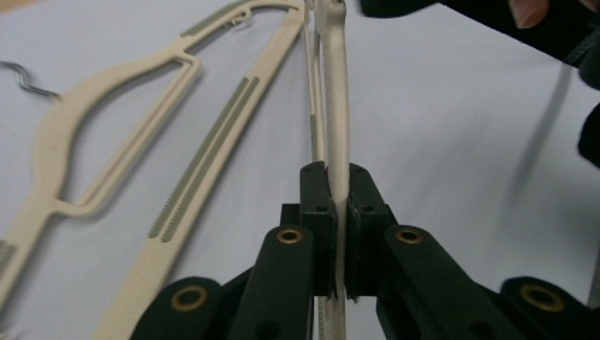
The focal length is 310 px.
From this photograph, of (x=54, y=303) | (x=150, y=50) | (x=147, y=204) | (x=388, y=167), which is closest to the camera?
(x=54, y=303)

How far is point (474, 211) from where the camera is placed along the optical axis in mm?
223

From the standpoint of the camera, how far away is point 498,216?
0.733ft

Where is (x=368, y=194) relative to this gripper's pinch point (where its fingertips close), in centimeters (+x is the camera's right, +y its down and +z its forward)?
(1.0, 0.0, -2.6)

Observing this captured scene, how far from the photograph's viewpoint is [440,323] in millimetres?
49

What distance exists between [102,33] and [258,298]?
0.320 metres

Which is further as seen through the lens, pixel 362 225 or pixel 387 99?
pixel 387 99

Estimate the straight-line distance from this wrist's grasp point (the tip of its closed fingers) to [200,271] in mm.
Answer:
108

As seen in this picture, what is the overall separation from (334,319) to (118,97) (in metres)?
0.238

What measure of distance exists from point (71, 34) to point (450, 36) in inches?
15.09

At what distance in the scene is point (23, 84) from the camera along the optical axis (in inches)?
9.26

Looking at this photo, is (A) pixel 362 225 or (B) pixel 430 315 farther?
(A) pixel 362 225

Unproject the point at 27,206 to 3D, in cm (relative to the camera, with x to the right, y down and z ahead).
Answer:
(-16.6, 2.2, 18.5)

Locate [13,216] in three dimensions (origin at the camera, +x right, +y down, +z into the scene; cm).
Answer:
(-17.1, 2.7, 18.2)

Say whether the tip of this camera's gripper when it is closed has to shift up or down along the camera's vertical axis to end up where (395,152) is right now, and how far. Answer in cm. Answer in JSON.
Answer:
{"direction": "up", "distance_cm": 2.2}

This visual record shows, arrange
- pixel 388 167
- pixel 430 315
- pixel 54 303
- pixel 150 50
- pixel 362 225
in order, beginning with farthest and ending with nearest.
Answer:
pixel 150 50
pixel 388 167
pixel 54 303
pixel 362 225
pixel 430 315

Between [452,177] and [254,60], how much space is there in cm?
19.9

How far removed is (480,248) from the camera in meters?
0.208

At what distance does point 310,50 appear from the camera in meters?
0.301

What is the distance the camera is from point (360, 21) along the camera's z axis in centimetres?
33.8

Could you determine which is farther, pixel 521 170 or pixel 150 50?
pixel 150 50

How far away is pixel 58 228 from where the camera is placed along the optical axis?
18.1 cm

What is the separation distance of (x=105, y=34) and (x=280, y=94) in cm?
17.1

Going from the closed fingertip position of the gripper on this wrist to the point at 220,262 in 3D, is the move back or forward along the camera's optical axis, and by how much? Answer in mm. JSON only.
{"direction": "forward", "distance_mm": 69}

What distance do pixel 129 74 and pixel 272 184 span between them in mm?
155

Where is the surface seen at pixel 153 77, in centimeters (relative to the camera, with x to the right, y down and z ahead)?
(-12.4, -7.8, 25.7)

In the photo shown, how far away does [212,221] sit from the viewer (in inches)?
7.72
